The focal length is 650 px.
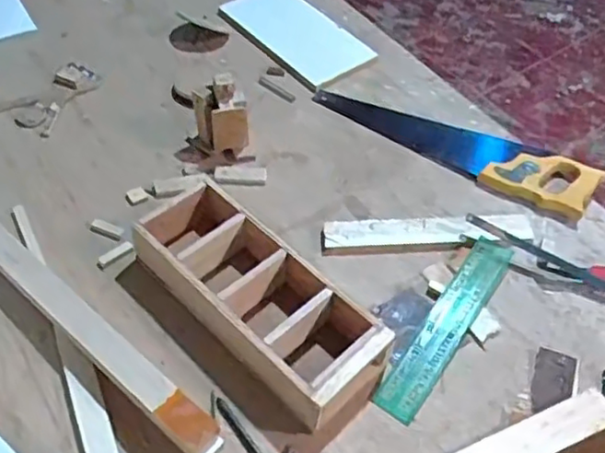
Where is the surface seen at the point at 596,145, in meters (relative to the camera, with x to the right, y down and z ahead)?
(0.838, -0.230, 1.814)

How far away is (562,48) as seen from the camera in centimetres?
200.4

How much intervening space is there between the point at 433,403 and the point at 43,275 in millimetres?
427

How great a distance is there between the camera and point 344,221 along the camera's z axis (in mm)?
794

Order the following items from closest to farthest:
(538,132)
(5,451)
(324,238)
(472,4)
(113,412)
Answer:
1. (5,451)
2. (113,412)
3. (324,238)
4. (538,132)
5. (472,4)

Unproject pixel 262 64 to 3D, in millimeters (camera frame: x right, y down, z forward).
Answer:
(-62, -255, 1022)

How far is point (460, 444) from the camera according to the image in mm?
637

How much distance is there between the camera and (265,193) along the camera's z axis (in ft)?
2.704

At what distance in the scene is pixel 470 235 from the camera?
30.94 inches

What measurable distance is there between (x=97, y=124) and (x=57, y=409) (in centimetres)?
42.4

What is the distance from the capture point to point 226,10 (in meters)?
1.097

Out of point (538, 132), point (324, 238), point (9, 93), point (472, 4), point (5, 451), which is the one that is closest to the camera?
point (5, 451)

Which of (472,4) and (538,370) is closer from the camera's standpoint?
(538,370)

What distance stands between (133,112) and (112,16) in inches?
11.44

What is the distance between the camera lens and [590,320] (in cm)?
73.0

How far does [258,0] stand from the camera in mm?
1101

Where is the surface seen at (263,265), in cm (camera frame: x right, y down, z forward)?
(-4.2, 4.2, 69.7)

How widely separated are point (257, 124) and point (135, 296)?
0.998 ft

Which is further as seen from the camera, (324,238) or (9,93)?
(9,93)

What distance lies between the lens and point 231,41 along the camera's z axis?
1.050 metres

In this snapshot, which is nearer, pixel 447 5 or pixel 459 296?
pixel 459 296

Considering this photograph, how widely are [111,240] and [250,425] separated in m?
0.282

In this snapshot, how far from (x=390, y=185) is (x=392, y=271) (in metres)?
0.142
